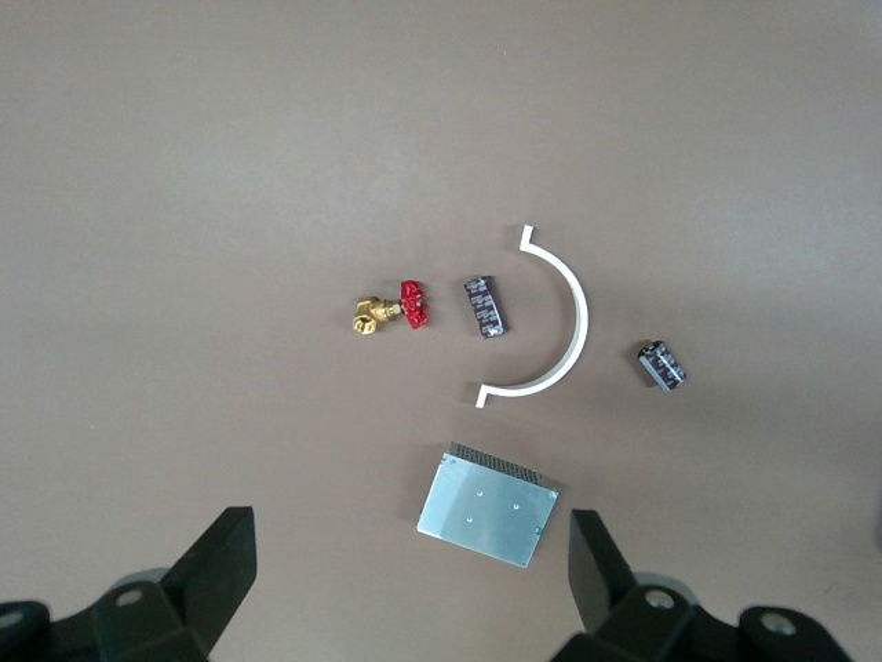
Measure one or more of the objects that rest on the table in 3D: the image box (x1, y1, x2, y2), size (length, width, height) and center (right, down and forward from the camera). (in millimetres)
- brass valve: [353, 297, 402, 335], [49, 36, 35], [-66, -17, 569] mm
- white curved handle: [475, 225, 588, 408], [193, 93, 21], [106, -4, 567] mm

